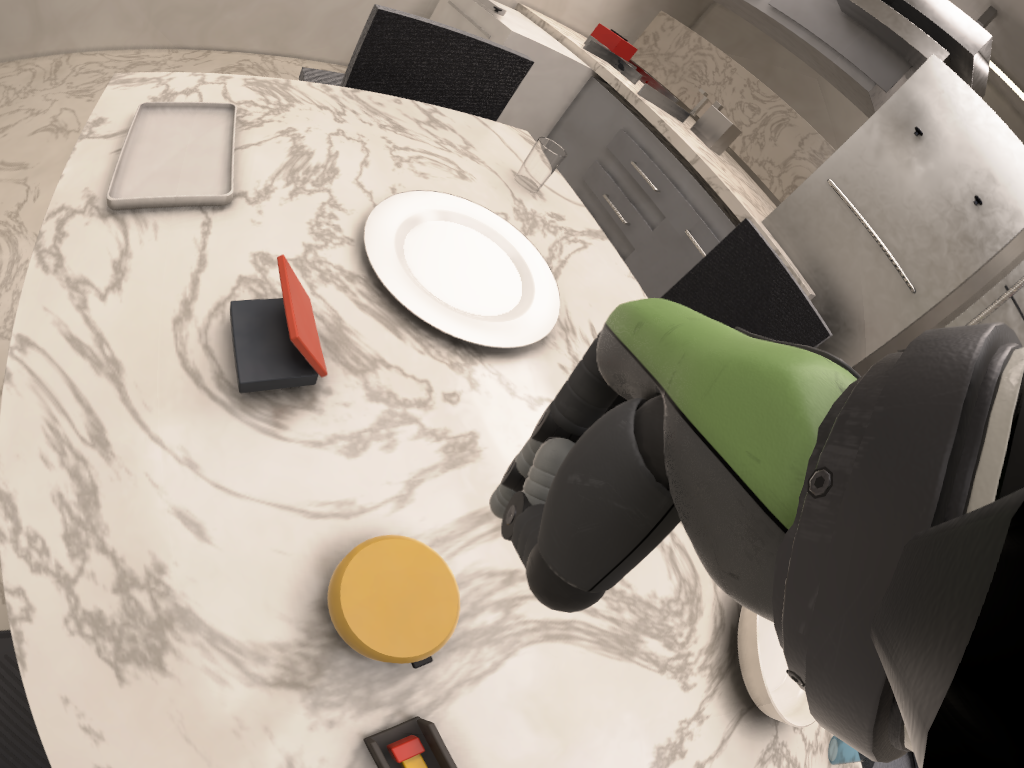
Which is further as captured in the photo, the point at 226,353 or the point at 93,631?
the point at 226,353

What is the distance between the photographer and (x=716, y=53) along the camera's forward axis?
99.60 inches

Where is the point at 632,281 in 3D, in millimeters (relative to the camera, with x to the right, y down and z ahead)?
(256, -218, 921)

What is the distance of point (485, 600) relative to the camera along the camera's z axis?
0.404 meters

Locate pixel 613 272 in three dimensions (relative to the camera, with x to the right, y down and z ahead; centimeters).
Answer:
(20.9, -23.0, 89.6)

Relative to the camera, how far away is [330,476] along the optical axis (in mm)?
393

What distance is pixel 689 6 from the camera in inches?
112.27

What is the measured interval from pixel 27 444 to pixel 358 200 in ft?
1.790

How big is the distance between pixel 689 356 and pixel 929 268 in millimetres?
1954

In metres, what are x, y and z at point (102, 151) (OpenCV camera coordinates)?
(-0.599, -0.340, 0.402)

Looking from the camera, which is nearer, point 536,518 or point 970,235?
point 536,518

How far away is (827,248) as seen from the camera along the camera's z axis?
150.1cm

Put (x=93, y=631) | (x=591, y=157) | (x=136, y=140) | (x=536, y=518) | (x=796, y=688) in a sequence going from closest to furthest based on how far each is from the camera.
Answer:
1. (x=536, y=518)
2. (x=93, y=631)
3. (x=136, y=140)
4. (x=796, y=688)
5. (x=591, y=157)

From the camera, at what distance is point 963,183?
97.0 cm

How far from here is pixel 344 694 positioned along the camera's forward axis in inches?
11.49

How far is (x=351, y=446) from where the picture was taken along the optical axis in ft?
1.380

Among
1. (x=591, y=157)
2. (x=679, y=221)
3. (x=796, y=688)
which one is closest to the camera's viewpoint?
(x=796, y=688)

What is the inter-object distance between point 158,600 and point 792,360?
1.363 feet

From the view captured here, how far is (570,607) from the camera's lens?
10.3cm

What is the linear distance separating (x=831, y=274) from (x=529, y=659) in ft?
6.121

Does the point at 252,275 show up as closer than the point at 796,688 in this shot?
Yes

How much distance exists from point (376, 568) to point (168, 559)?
18.1 cm

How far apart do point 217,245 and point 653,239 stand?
2017 millimetres
